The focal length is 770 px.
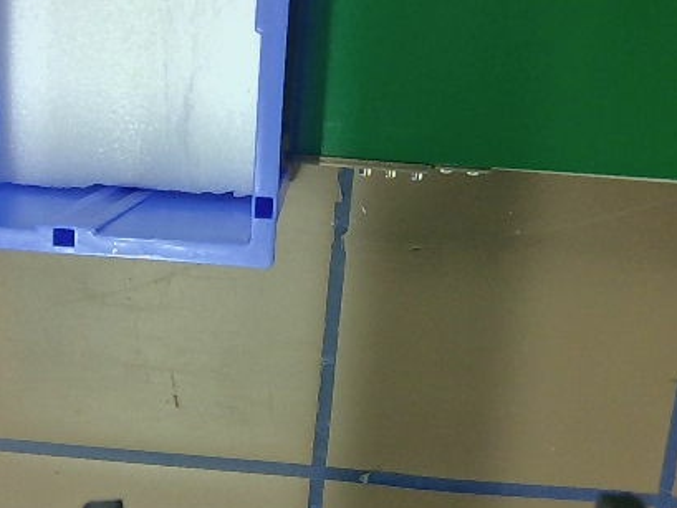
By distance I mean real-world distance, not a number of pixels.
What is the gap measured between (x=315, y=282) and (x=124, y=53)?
0.19 meters

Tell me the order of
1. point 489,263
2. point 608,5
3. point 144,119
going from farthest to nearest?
1. point 489,263
2. point 144,119
3. point 608,5

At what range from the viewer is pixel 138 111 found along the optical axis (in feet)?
1.48

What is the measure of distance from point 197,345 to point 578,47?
0.30 meters

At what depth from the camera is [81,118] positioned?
45.0 centimetres

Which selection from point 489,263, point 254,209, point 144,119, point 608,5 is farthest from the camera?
point 489,263

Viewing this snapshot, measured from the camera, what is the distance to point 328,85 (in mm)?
412

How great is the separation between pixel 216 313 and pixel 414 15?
23.4 centimetres

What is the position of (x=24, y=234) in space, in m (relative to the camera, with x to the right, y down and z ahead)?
(-0.150, -0.009, 0.360)

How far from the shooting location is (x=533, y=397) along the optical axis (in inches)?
20.96

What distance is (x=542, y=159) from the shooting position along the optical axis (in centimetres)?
42.3

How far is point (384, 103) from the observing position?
415 mm

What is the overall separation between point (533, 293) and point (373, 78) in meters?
0.19

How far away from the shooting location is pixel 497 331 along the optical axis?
1.712ft

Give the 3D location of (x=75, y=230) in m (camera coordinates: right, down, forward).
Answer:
(-0.126, -0.011, 0.360)

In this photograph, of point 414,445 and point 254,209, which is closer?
point 254,209

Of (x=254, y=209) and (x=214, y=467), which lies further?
(x=214, y=467)

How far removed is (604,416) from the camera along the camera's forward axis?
53.6 cm

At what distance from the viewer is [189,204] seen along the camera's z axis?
1.464ft

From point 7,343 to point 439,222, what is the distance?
0.30 m

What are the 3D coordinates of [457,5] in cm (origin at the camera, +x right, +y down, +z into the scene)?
(6.3, -13.1, 40.6)

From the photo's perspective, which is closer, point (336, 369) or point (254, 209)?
point (254, 209)

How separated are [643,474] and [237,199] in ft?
1.11
